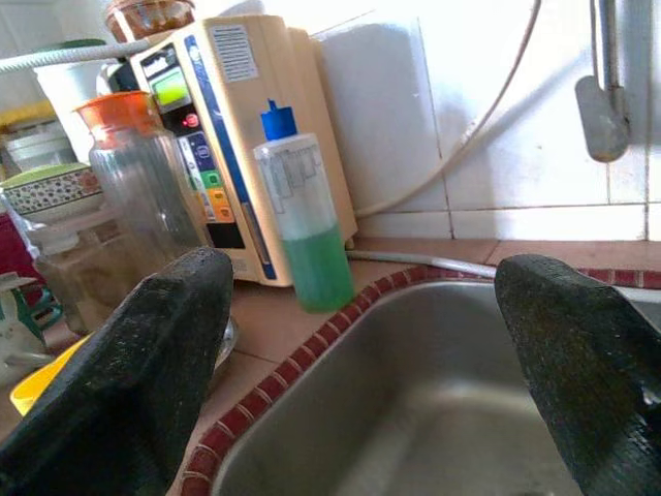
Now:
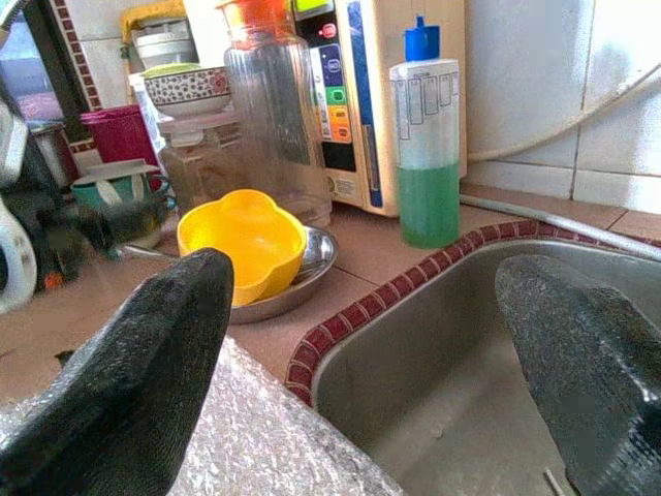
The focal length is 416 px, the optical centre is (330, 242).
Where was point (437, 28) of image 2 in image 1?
[289, 108]
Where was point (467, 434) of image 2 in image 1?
out of view
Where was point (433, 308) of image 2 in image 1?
[340, 373]
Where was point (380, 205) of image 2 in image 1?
[274, 277]
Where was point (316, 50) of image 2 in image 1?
[184, 139]
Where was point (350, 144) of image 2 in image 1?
[234, 222]
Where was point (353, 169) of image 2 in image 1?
[242, 247]
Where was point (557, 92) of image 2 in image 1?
[417, 146]
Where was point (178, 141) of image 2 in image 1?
[51, 247]
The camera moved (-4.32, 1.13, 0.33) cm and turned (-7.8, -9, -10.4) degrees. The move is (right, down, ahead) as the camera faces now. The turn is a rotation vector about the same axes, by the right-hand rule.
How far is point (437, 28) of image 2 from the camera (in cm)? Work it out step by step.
Same point in image 1: (289, 108)
Lens distortion: small
Without the rotation = (289, 108) rotated by (7.8, 9, 10.4) degrees = (385, 43)
Parallax in x = 385 - 437 = -52 px
Pixels from centre = 385 - 330 = 55 px
Depth = (focal length * move right - pixels from centre * move ahead) / parallax = (416 * (-4.32) - 55 * 0.33) / (-52) = (-1797.12 - 18.15) / (-52) = -1815.27 / (-52) = 34.9 cm
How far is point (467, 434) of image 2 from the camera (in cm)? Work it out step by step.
Same point in image 1: out of view, so can't triangulate
Depth ≈ 38.6 cm
